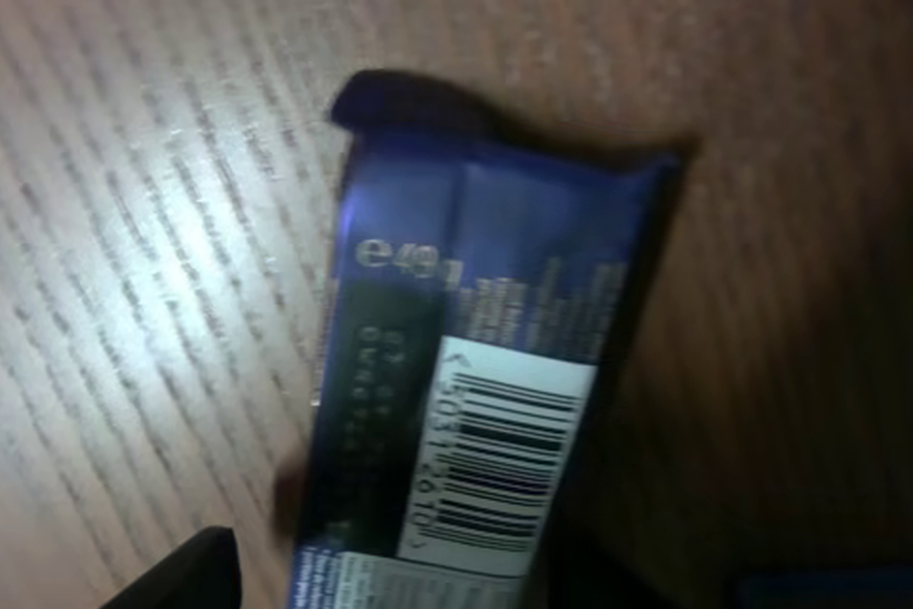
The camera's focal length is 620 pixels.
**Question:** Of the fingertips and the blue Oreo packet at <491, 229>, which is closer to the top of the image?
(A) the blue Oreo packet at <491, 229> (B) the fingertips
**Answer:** (A) the blue Oreo packet at <491, 229>

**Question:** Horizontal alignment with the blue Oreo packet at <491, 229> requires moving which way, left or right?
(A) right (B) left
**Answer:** (A) right

